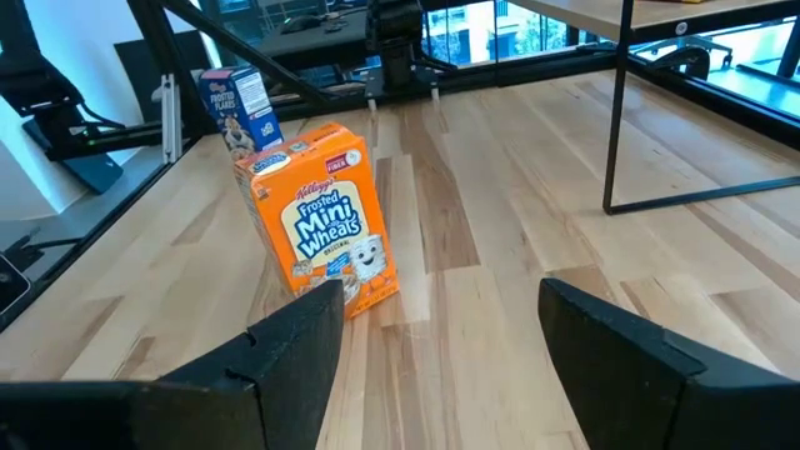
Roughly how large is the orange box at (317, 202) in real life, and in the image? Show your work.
Actual span ≈ 12.7 cm
Edge pixels: (292, 140), (362, 311)
Span in pixels = √((362 - 292)² + (311 - 140)²) = 185 px
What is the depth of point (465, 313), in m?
0.283
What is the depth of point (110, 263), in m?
0.409
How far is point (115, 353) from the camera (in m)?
0.301
